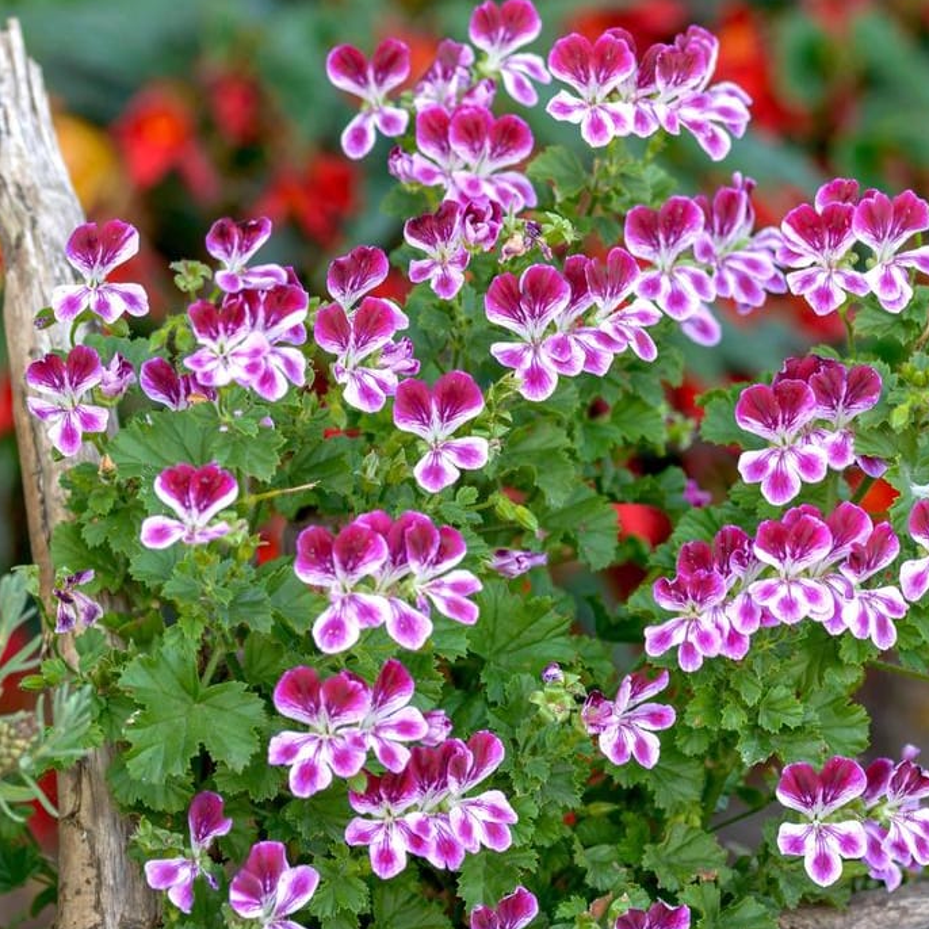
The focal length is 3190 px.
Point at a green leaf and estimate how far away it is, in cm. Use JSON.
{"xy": [180, 722], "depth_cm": 82.7}
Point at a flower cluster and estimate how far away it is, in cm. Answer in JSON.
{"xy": [527, 546], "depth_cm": 89.7}
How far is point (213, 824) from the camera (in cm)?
86.2
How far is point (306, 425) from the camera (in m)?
0.862
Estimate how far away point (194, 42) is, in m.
1.317
